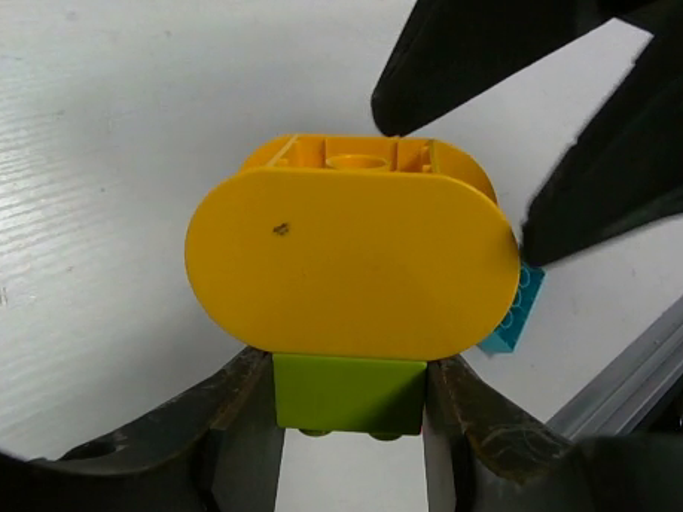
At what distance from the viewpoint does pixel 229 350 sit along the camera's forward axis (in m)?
0.274

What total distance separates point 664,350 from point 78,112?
48.3cm

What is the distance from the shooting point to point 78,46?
25.7cm

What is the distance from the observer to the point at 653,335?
0.487 meters

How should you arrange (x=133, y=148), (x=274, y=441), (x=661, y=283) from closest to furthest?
1. (x=274, y=441)
2. (x=133, y=148)
3. (x=661, y=283)

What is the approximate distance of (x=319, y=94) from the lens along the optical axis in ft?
1.062

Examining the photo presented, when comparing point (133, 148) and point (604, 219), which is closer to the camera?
point (604, 219)

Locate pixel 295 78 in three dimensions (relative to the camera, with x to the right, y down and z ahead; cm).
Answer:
(-2.4, -9.5, 31.7)

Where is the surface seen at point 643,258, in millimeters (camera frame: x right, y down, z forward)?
(263, 2, 492)

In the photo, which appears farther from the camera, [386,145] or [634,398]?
[634,398]

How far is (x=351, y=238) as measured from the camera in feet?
0.352

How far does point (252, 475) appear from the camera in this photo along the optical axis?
10.2 centimetres

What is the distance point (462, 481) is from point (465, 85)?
0.103 m

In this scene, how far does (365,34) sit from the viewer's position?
35.0 cm

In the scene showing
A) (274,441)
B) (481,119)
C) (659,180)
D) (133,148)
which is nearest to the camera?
(659,180)

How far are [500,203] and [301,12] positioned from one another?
177 millimetres

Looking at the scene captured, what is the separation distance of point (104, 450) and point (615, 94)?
0.093m

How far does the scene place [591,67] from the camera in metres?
0.486

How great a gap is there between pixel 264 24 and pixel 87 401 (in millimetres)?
203

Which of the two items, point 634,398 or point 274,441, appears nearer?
point 274,441

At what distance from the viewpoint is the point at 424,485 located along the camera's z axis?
32.5 centimetres

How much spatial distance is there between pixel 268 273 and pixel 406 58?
6.0 cm

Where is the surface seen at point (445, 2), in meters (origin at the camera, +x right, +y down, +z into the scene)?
(0.023, -0.056, 0.130)
